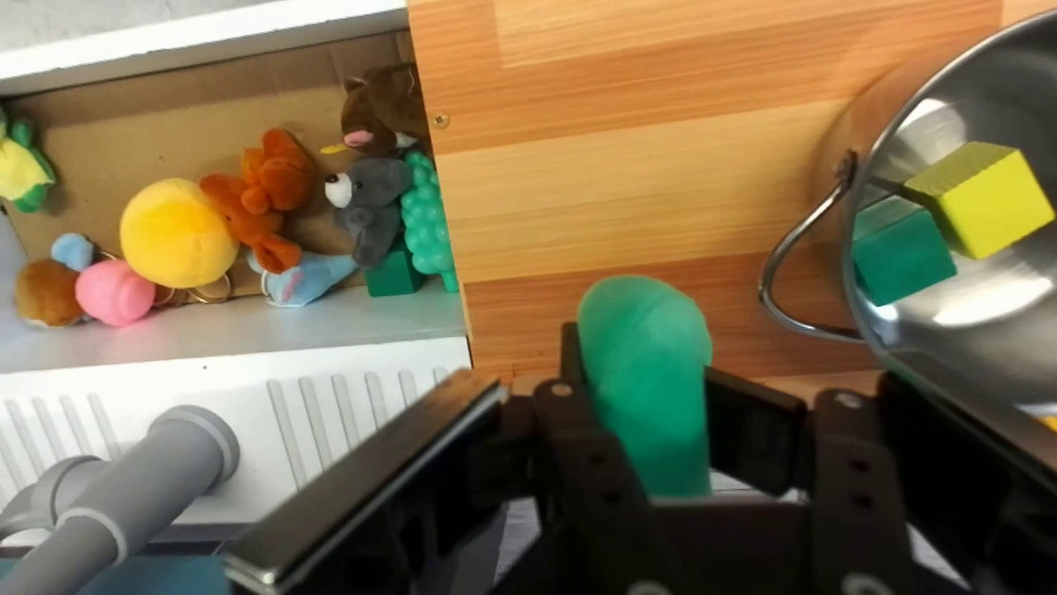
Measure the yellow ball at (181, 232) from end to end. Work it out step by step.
Physical size ≈ 6.0 cm
Edge pixels: (134, 270), (213, 208)
Size in pixels = √((213 − 134)² + (270 − 208)²) = 100 px
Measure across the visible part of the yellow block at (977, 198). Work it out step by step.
Physical size ≈ 4.1 cm
Edge pixels: (951, 153), (1006, 246)
Size in pixels = √((1006 − 951)² + (246 − 153)²) = 108 px
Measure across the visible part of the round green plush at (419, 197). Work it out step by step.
Physical size ≈ 7.4 cm
Edge pixels: (411, 152), (433, 273)
Size in pixels = √((433 − 411)² + (273 − 152)²) = 123 px
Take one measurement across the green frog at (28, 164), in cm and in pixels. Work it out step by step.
Physical size ≈ 5.7 cm
Edge pixels: (28, 121), (28, 211)
Size in pixels = 211 − 121 = 90 px
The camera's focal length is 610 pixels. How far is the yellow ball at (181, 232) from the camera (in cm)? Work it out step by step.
Distance from the camera = focal length × physical size / size in pixels = 610 × 6.0 / 100 = 36.6 cm
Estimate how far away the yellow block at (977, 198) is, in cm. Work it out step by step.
Distance from the camera = focal length × physical size / size in pixels = 610 × 4.1 / 108 = 23.2 cm
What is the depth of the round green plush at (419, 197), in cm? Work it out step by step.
Distance from the camera = focal length × physical size / size in pixels = 610 × 7.4 / 123 = 36.7 cm
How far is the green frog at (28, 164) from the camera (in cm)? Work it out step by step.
Distance from the camera = focal length × physical size / size in pixels = 610 × 5.7 / 90 = 38.6 cm
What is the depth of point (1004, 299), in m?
0.260
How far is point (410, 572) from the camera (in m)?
0.107
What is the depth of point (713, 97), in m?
0.250
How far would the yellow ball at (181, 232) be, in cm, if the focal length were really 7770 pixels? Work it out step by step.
Distance from the camera = focal length × physical size / size in pixels = 7770 × 6.0 / 100 = 466.2 cm
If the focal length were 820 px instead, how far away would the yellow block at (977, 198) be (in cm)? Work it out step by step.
Distance from the camera = focal length × physical size / size in pixels = 820 × 4.1 / 108 = 31.1 cm
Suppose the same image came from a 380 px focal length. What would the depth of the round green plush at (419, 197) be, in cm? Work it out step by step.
Distance from the camera = focal length × physical size / size in pixels = 380 × 7.4 / 123 = 22.9 cm
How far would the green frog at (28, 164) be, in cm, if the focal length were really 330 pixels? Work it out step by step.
Distance from the camera = focal length × physical size / size in pixels = 330 × 5.7 / 90 = 20.9 cm
